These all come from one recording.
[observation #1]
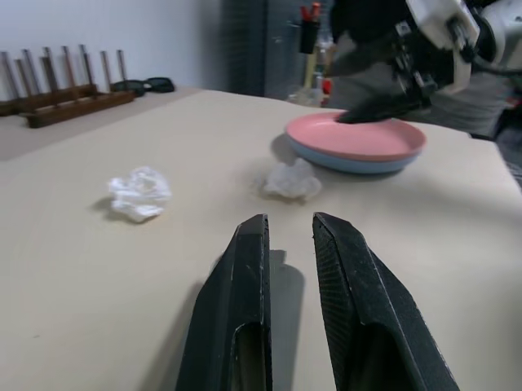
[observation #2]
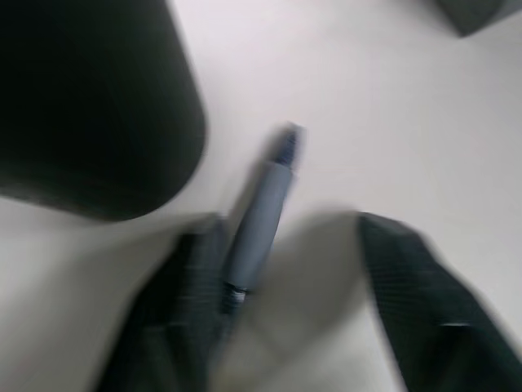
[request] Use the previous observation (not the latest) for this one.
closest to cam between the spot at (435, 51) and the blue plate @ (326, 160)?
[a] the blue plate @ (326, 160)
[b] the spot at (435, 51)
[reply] b
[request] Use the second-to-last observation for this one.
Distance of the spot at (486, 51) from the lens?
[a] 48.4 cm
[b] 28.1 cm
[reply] b
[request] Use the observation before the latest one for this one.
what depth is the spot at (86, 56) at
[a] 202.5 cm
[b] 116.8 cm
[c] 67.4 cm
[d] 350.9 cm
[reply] c
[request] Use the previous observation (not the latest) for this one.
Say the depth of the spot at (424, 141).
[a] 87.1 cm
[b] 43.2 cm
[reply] b
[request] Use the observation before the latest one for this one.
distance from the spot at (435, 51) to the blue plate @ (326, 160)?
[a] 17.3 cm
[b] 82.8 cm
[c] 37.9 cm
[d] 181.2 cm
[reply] a
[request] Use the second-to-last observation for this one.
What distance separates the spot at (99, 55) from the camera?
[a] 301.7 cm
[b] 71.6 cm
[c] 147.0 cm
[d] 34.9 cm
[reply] b
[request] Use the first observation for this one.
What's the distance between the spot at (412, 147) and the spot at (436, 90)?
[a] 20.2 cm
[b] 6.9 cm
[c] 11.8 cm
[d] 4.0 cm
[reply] a
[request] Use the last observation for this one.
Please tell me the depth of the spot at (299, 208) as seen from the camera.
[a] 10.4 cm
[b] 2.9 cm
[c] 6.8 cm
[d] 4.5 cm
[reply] a
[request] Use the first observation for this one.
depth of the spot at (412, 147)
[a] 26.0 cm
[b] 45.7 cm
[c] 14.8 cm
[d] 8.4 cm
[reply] b
